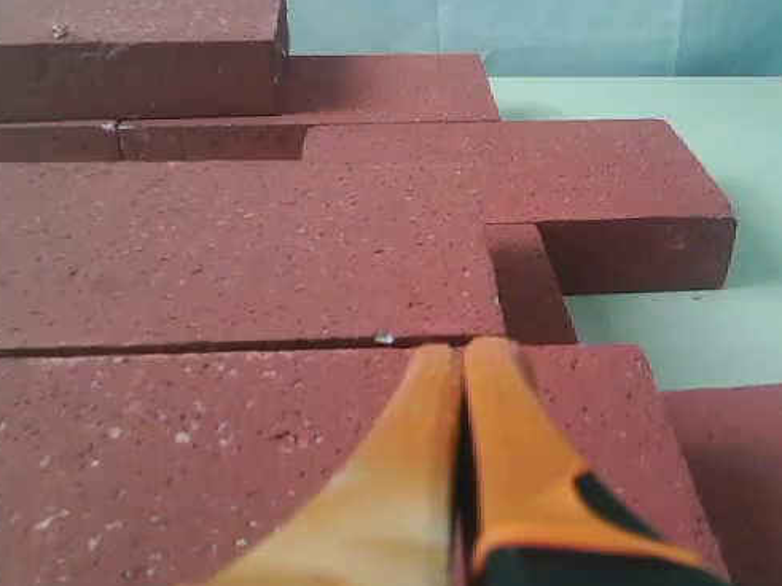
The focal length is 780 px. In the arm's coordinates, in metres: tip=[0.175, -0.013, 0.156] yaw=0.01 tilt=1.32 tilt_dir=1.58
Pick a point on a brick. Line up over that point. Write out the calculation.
Brick: at (53, 51)
Going straight down, the gripper lands: below the image
Offset right in the image: about -0.236 m
Offset up in the image: about 0.340 m
Image right, in the arm's axes = (cos(yaw), sin(yaw)) = (cos(0.01), sin(0.01)) = (1.000, 0.010)
Image up, in the arm's axes = (-sin(yaw), cos(yaw)) = (-0.010, 1.000)
Move = offset right * image right + offset up * image up = -0.236 * (1.000, 0.010) + 0.340 * (-0.010, 1.000) = (-0.239, 0.338) m
Target = tip + move = (0.175, -0.013) + (-0.239, 0.338) = (-0.064, 0.325) m
Distance to move = sqrt((-0.239)^2 + 0.338^2) = 0.414 m
Lined up before moving (within 0.02 m)? 0.414 >= 0.02, so no
